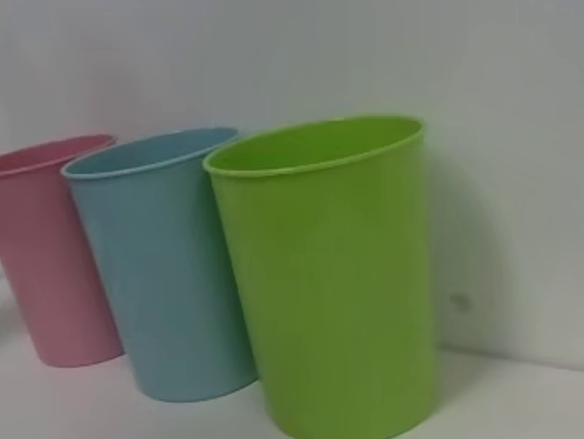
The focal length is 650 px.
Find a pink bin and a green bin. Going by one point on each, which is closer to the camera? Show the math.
Pink bin: at (33, 224), depth ≈ 64.1 cm
Green bin: at (330, 252), depth ≈ 43.6 cm
Compare the depths: 43.6 < 64.1
Closer to the camera: green bin
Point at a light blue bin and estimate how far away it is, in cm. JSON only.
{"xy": [153, 227], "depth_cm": 53.0}
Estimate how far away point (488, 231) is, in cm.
54.1
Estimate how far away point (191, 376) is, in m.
0.60
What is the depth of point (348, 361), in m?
0.48
